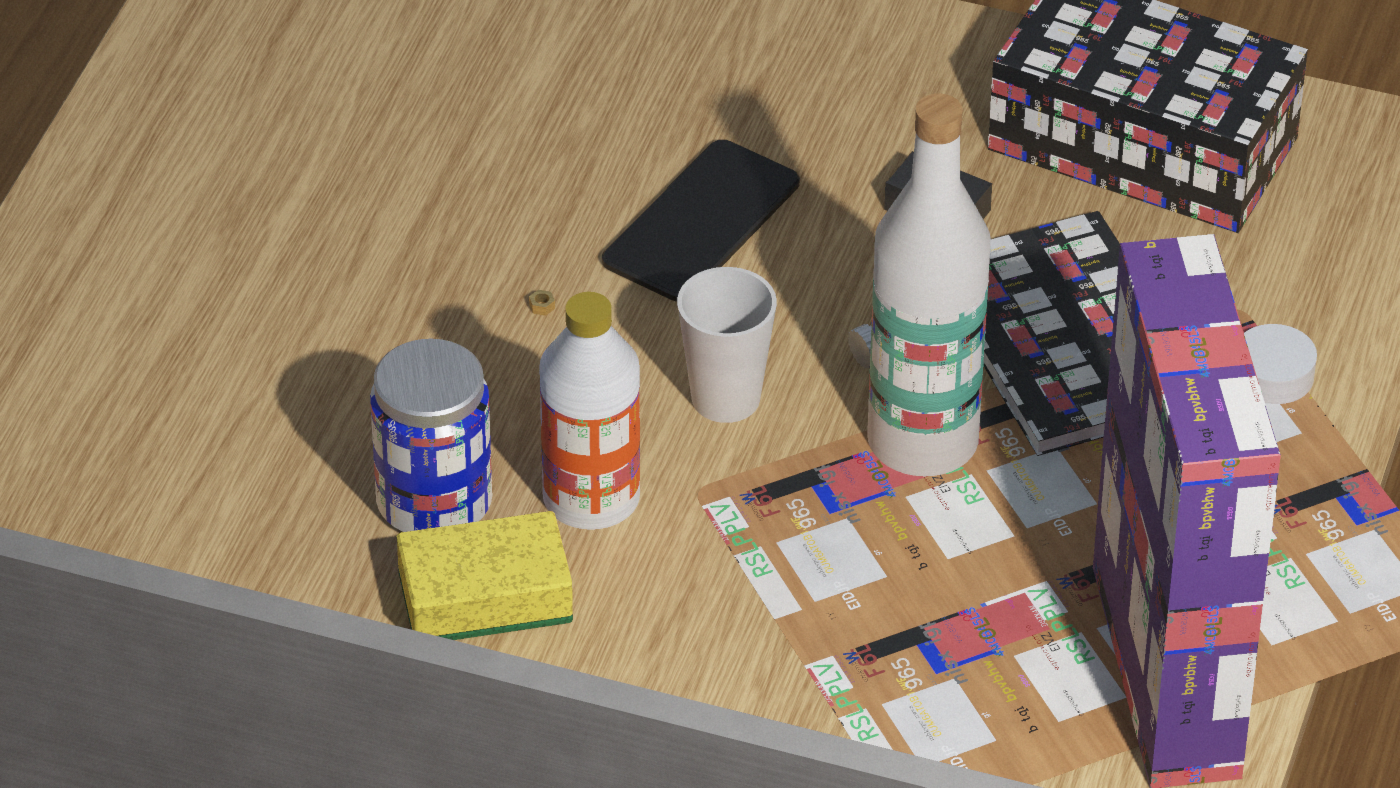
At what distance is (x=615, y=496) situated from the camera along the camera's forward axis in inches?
138.87

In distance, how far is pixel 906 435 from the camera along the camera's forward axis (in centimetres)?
355.4

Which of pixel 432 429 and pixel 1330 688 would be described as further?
pixel 1330 688

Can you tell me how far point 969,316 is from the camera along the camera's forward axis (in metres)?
3.484

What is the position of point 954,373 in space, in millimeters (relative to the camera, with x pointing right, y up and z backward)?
(169, 14, -3514)

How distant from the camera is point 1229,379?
10.569ft

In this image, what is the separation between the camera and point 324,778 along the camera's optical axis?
3045 mm

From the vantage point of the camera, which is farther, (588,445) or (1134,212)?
(1134,212)

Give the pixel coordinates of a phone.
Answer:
(700, 218)

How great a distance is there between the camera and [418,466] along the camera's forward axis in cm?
348.2

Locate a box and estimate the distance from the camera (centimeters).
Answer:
(1184,509), 320.0 centimeters

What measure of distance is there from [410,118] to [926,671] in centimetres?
64.2

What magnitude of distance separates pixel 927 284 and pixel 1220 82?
384mm

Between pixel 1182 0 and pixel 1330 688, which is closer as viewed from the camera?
pixel 1330 688

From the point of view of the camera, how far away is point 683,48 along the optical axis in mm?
3883

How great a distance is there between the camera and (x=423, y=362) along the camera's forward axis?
3.484 m

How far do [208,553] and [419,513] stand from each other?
144 millimetres

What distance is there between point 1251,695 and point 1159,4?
653mm

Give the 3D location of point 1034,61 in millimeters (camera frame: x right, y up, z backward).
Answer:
(237, 235, -3744)
